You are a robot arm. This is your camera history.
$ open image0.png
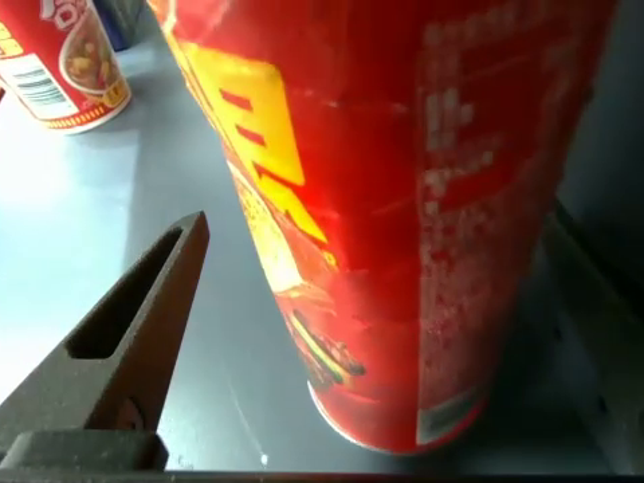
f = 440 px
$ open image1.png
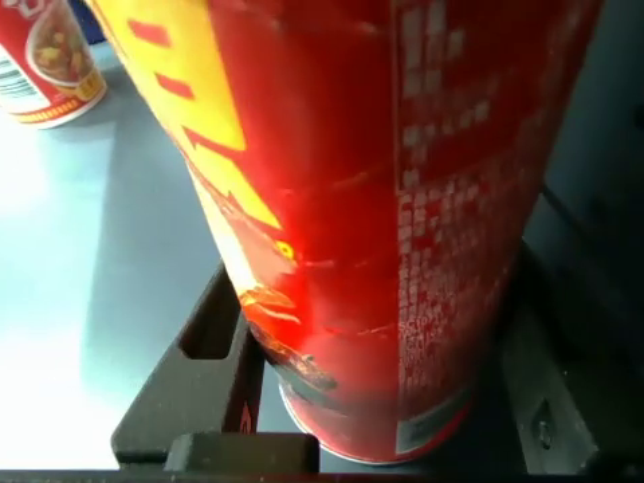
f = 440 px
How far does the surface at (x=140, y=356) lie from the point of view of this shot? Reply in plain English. Relative to the camera, the surface at (x=140, y=356) sits at a depth of 18.7 cm.
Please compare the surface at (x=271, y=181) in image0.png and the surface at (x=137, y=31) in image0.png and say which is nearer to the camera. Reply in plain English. Of the surface at (x=271, y=181) in image0.png and the surface at (x=137, y=31) in image0.png, the shallower in depth is the surface at (x=271, y=181) in image0.png.
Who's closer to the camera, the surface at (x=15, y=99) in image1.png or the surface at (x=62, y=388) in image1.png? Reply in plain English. Between the surface at (x=62, y=388) in image1.png and the surface at (x=15, y=99) in image1.png, the nearer to the camera turns out to be the surface at (x=62, y=388) in image1.png.
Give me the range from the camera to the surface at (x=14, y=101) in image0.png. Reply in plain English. Relative to the camera, the surface at (x=14, y=101) in image0.png sits at a depth of 36.1 cm.
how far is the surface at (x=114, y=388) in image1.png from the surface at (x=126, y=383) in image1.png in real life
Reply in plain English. The surface at (x=114, y=388) in image1.png lies at a distance from the surface at (x=126, y=383) in image1.png of about 0.5 cm.
